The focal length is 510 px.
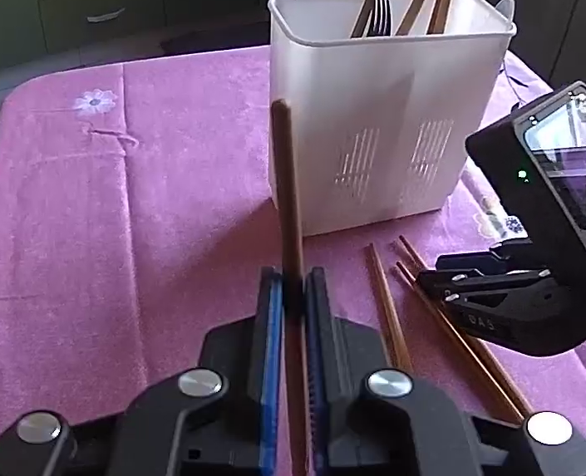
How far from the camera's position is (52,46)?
1.619 meters

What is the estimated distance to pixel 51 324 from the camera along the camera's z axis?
30.0cm

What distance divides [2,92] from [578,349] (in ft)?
6.285

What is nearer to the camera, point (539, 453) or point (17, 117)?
point (539, 453)

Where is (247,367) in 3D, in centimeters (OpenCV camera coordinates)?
(-0.8, 2.4, 9.1)

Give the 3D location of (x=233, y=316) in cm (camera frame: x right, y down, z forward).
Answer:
(-3.7, 5.0, 31.7)

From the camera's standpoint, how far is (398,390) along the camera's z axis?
0.082 metres

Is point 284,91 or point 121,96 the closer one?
point 284,91

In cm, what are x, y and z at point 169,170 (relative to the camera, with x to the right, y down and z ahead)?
(-9.8, -5.2, 39.8)

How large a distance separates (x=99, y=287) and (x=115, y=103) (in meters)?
0.209

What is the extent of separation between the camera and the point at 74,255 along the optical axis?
336 mm

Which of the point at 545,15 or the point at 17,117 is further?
the point at 545,15

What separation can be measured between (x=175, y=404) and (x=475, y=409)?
25.2 centimetres

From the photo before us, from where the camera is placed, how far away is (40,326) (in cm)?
29.8

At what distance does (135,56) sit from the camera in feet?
5.830

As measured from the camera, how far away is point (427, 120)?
30.1 cm

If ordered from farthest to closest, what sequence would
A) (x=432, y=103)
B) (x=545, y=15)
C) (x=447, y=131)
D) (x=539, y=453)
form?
(x=545, y=15)
(x=447, y=131)
(x=432, y=103)
(x=539, y=453)

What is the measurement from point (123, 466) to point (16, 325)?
280 mm

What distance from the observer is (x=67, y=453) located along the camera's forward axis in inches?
2.67

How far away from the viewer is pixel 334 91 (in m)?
0.264

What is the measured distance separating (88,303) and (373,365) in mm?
265

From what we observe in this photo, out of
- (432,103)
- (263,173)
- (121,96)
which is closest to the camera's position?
(432,103)

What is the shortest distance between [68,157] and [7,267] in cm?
11.9
